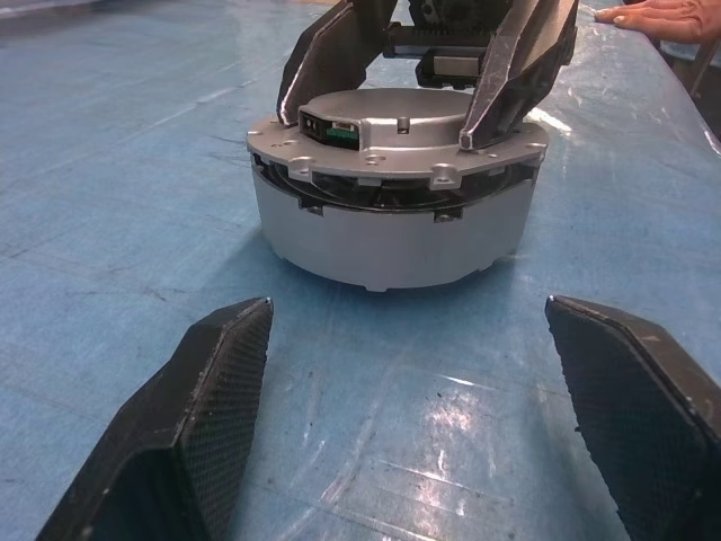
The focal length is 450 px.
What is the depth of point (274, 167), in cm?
12.5
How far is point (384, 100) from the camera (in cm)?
13.9
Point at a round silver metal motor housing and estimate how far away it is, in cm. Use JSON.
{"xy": [374, 202], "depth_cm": 11.2}
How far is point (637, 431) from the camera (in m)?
0.069
